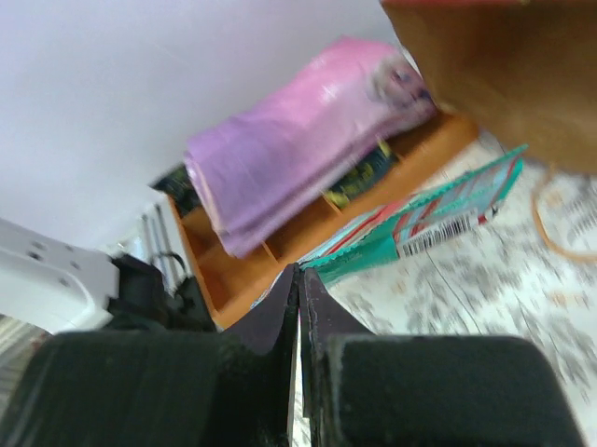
Input: Guess how far the teal packet at pixel (420, 224) is from the lens. I need it in centimetres. Roughly is fine.
Output: Approx. 16 centimeters
Input: Guess how far the point at (452, 76) is from the lens. I need it in centimetres. Roughly is fine.
Output: Approx. 34 centimeters
Input: Guess how far the point at (437, 159) is from the lens. I need it in centimetres. Roughly is fine.
Output: Approx. 39 centimeters
Input: Guess how far the point at (289, 136) is from the lens. I need it in centimetres. Roughly is fine.
Output: Approx. 42 centimeters
Input: Guess how far the point at (258, 60) is from the lens. I need it in centimetres. Roughly is fine.
Output: Approx. 56 centimeters
Input: Guess how far the point at (431, 67) is from the lens. I need it in centimetres. Roughly is fine.
Output: Approx. 34 centimeters
Input: How far away does the point at (43, 143) sit from the point where this was shot? I need it in centimetres. Roughly is fine.
Output: Approx. 50 centimeters
